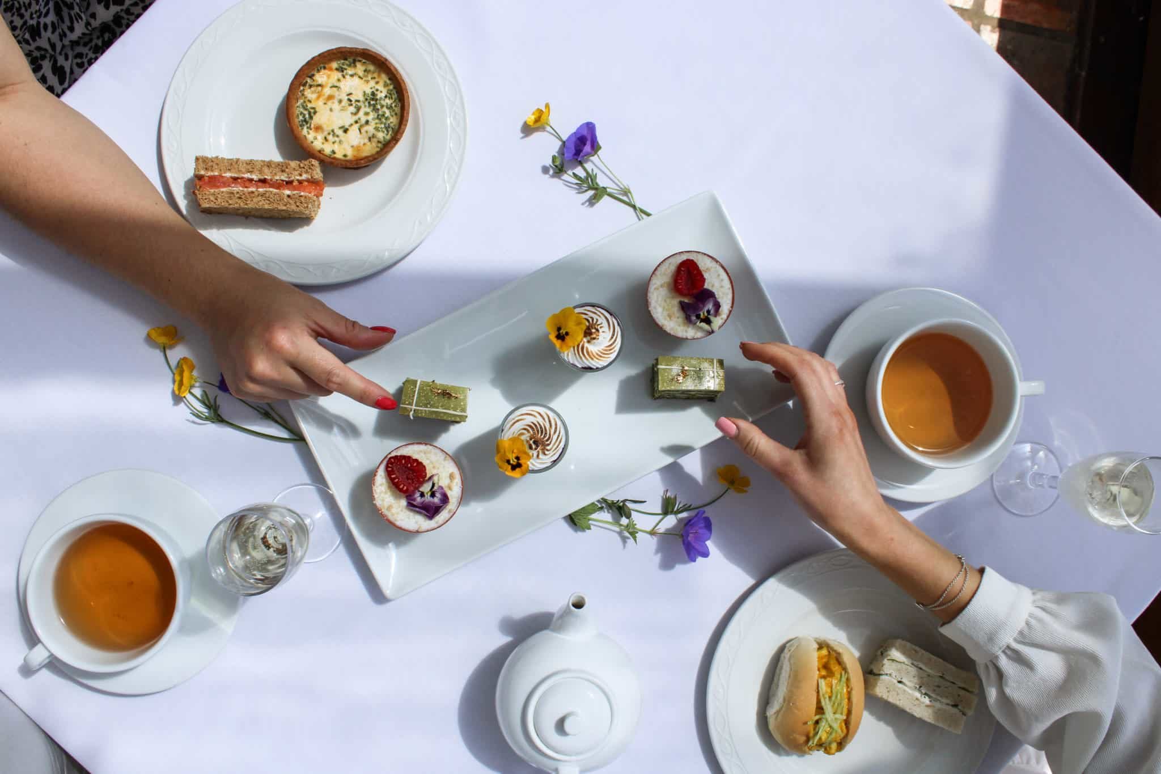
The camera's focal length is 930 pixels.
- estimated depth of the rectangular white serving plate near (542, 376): 65.1 centimetres
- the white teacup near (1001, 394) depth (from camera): 62.2 centimetres
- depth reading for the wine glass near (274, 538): 62.6 centimetres
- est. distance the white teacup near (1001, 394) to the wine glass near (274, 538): 49.4 centimetres
